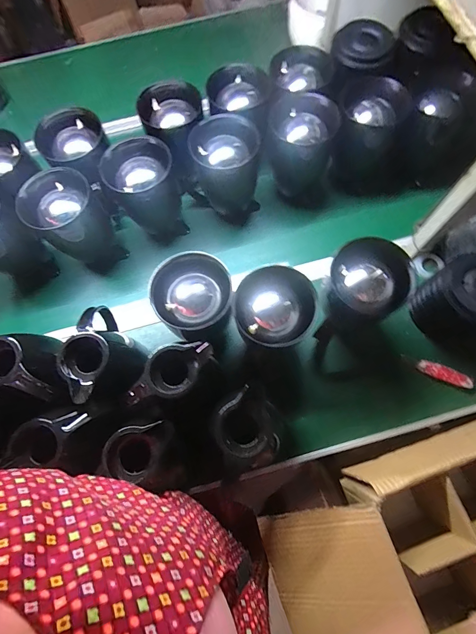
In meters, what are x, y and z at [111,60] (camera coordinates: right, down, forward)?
(-0.343, -0.697, 0.879)

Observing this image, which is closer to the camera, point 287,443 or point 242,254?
point 287,443

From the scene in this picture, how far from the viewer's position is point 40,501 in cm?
26.0

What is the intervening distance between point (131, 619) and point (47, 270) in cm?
66.2

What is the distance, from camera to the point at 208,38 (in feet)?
2.815

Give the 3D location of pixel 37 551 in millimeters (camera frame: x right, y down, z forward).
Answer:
(-136, 159, 220)

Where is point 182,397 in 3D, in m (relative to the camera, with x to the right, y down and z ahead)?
(-0.105, 0.150, 0.606)

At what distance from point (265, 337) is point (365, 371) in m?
0.250

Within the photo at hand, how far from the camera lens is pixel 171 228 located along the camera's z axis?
746mm

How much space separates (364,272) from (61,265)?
607mm

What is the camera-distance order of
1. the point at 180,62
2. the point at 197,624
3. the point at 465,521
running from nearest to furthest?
the point at 197,624 < the point at 465,521 < the point at 180,62

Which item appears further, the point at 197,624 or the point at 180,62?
the point at 180,62

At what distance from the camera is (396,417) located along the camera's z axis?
23.82 inches

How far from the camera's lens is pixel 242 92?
0.646 m

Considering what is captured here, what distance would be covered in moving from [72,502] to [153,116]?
67.2 cm

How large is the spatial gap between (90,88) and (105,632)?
1.184 metres

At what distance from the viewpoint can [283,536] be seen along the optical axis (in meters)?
0.537

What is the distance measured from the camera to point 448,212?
0.560m

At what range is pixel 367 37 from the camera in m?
0.657

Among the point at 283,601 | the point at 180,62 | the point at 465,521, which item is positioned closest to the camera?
the point at 465,521

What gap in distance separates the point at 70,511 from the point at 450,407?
637 mm

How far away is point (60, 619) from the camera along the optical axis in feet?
0.598
